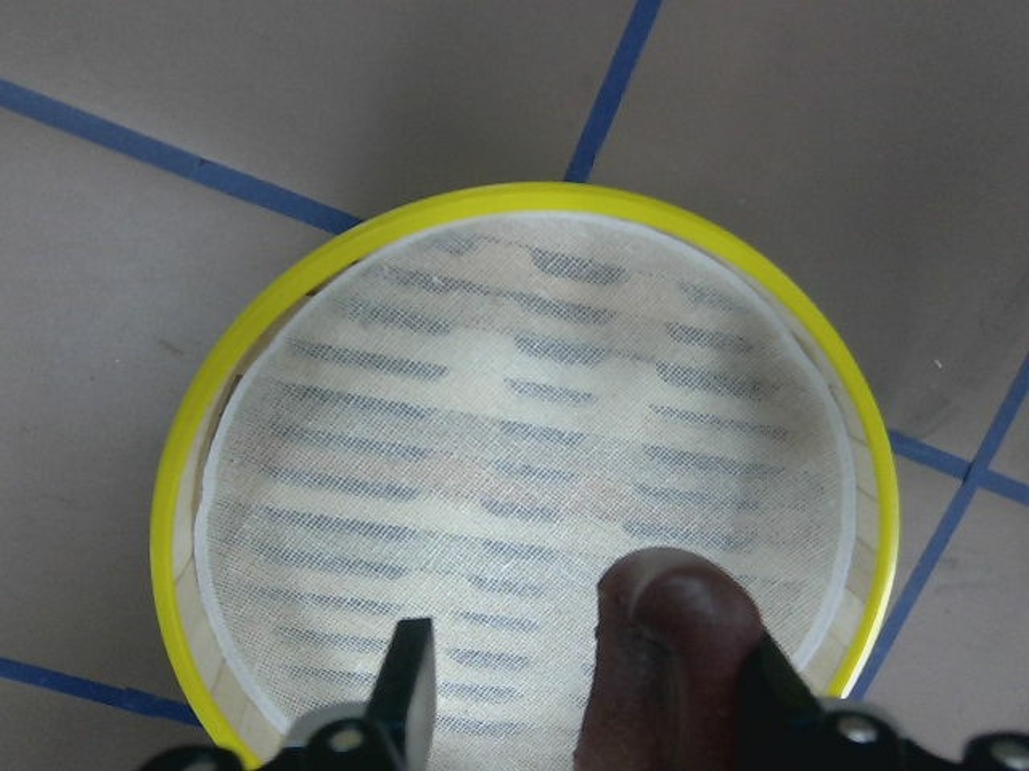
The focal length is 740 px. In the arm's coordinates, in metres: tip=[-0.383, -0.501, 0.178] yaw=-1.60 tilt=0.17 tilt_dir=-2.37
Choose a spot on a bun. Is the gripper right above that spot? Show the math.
Bun: pixel (669, 643)
Where the gripper would land: (521, 499)
Offset right in the picture ≈ 0.017 m
Offset up in the picture ≈ 0.007 m (as if seen from straight overhead; perspective puts the point's pixel below the landing spot)
Picture right, in the arm's axes = (cos(yaw), sin(yaw)) = (cos(-1.60), sin(-1.60)) = (-0.029, -1.000)
Picture up, in the arm's axes = (-sin(yaw), cos(yaw)) = (1.000, -0.029)
Move = offset right × picture right + offset up × picture up = 0.017 × (-0.029, -1.000) + 0.007 × (1.000, -0.029) = (0.007, -0.017) m
Target = tip + move = (-0.383, -0.501) + (0.007, -0.017) = (-0.376, -0.518) m
Distance to move = √(0.007² + (-0.017)²) = 0.018 m
Lined up (within 0.02 m)? 0.018 < 0.02, so yes
